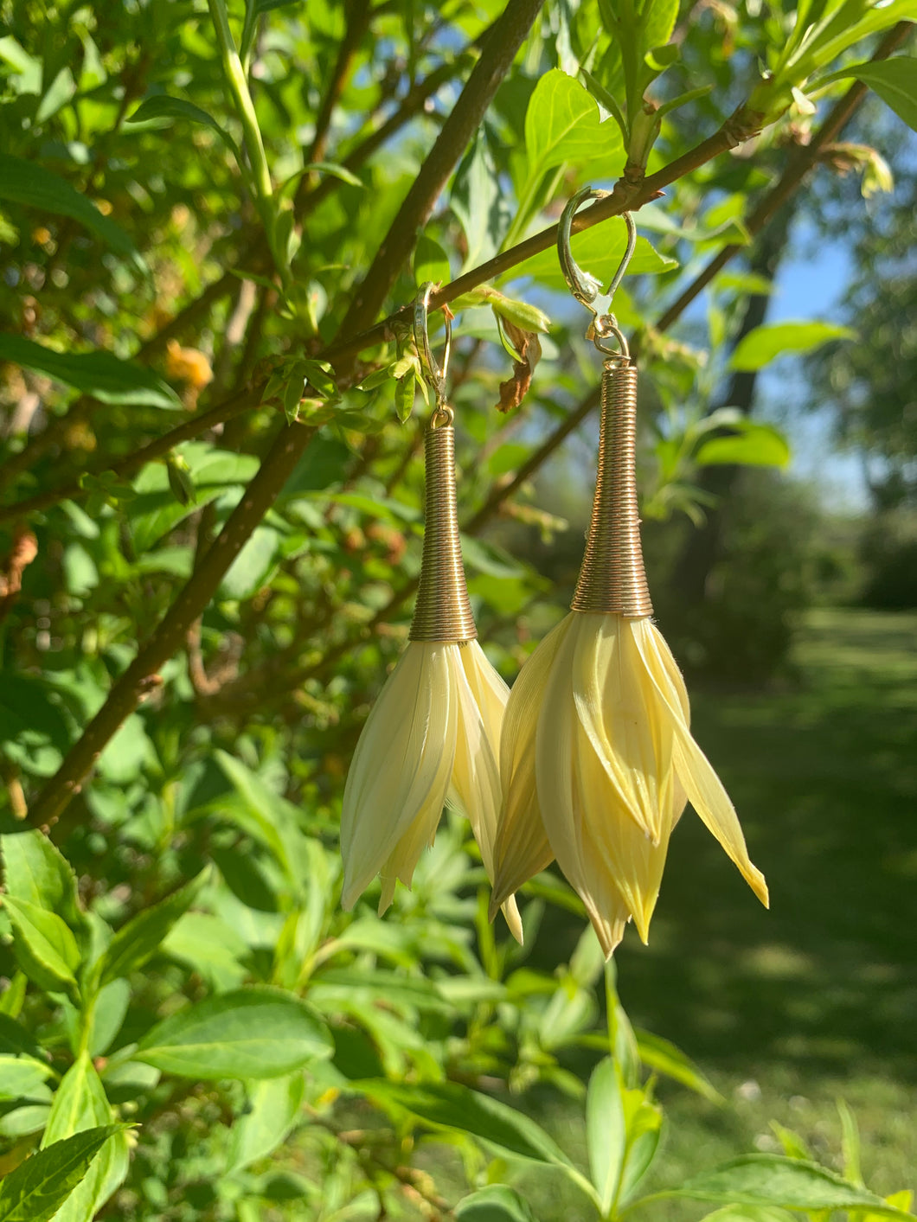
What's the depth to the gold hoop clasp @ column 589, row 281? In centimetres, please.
I'd say 14.8 centimetres.
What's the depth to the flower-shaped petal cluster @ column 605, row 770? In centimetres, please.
I'd say 13.3 centimetres.
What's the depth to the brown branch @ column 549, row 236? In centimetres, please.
I'd say 14.4 centimetres.
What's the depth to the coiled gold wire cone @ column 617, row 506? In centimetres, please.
I'd say 14.2 centimetres.
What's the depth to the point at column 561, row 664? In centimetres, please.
I'd say 14.0 centimetres.
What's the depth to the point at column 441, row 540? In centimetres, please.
I'd say 14.8 centimetres.
